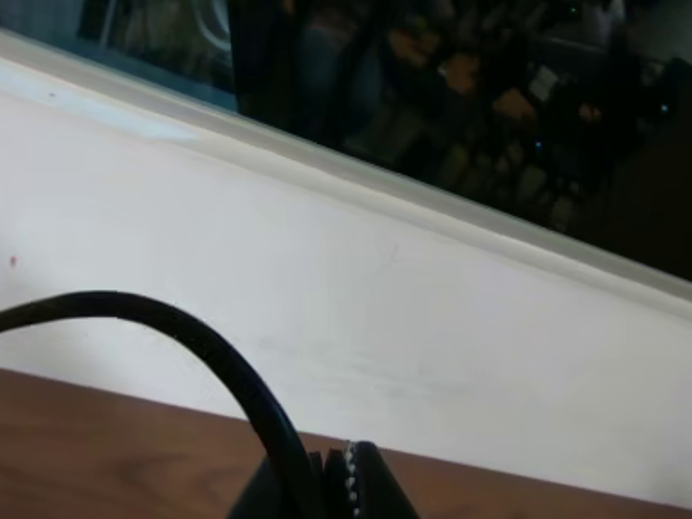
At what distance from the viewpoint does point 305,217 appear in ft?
1.932

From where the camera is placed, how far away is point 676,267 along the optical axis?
80.8 centimetres

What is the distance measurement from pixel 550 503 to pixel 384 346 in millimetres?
423

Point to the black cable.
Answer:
[105, 305]

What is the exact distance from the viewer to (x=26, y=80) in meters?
0.486

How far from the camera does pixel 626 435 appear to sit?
876mm

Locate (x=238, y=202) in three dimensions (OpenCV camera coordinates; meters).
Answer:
(-0.105, -0.055, 0.571)

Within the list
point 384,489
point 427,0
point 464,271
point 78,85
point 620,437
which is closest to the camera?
point 384,489

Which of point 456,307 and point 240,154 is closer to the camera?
point 240,154

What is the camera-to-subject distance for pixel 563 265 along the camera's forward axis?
667mm

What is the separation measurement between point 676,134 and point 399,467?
55.4 cm

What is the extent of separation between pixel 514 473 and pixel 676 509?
353 millimetres

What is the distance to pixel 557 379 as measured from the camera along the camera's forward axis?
78.0cm

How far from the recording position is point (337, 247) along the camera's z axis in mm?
614

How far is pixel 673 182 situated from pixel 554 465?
455mm

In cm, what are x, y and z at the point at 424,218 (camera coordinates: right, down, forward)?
(8.0, -4.1, 60.6)

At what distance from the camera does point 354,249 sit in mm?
618

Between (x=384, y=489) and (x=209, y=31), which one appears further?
(x=209, y=31)
